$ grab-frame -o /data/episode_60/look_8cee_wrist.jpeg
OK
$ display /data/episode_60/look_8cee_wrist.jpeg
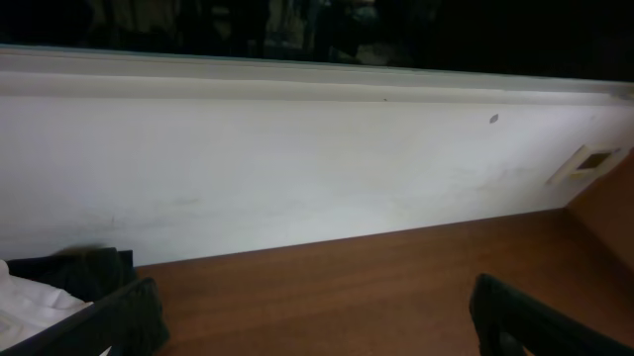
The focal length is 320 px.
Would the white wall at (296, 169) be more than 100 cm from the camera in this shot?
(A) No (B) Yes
A
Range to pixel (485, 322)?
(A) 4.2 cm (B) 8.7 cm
B
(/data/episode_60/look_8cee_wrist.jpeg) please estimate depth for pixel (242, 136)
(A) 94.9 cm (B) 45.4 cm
B
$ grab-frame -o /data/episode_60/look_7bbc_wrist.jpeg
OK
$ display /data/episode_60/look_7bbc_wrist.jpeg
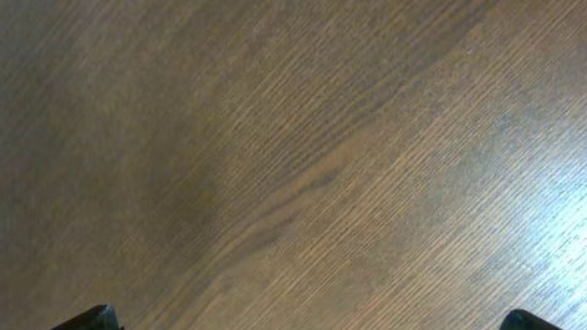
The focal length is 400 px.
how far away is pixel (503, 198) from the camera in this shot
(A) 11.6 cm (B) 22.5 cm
B
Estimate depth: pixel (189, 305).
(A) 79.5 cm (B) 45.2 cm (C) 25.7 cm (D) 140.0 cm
C
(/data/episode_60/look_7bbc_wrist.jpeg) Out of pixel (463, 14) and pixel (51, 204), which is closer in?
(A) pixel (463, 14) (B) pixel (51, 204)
A
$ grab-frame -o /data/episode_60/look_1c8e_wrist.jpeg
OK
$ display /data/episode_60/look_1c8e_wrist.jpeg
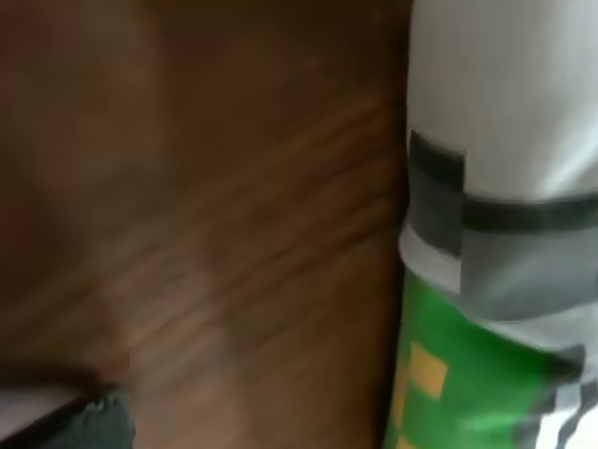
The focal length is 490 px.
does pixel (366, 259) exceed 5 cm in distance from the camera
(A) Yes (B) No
A
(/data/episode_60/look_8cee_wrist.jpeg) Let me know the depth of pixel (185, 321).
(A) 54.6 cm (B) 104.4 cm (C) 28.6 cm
A
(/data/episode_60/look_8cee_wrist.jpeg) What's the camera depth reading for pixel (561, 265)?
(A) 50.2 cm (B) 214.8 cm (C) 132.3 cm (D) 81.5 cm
D
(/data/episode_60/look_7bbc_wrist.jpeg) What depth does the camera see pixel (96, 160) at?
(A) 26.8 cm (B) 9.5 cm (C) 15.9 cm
A
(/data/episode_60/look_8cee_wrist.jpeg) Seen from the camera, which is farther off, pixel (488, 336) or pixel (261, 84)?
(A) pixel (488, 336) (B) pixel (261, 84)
B
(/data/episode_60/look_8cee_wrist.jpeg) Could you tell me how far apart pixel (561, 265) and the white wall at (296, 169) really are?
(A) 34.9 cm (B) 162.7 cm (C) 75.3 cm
C
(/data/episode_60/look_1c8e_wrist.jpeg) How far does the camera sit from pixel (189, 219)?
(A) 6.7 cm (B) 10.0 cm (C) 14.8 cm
B
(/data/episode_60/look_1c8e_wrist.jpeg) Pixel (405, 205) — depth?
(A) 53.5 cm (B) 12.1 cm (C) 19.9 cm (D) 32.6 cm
B
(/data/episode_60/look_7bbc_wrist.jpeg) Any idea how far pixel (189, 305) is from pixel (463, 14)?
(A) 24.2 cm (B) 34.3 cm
A
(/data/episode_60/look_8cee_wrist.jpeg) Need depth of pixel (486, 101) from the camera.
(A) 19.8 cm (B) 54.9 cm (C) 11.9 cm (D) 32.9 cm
B
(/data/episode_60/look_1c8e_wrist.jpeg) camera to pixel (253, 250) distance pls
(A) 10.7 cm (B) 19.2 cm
A
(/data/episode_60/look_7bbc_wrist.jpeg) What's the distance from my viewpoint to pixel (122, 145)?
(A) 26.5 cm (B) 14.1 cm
A
